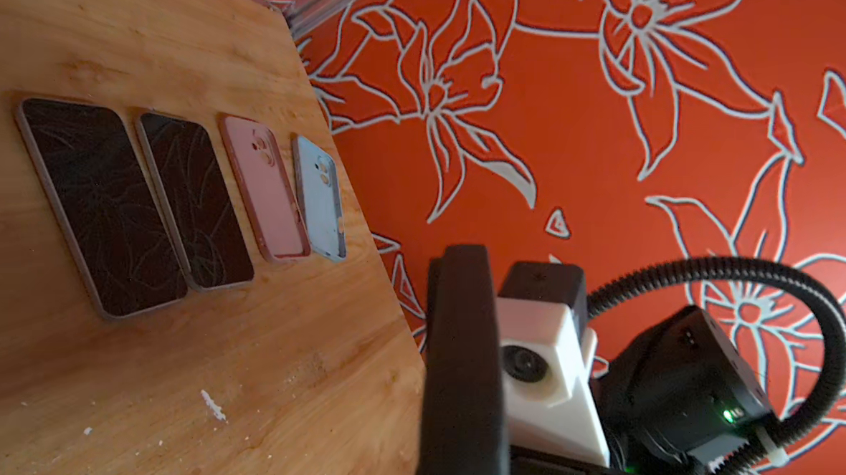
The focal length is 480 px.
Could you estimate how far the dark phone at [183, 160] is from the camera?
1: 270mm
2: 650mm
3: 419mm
3
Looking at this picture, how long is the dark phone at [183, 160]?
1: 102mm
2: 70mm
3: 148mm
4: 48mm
3
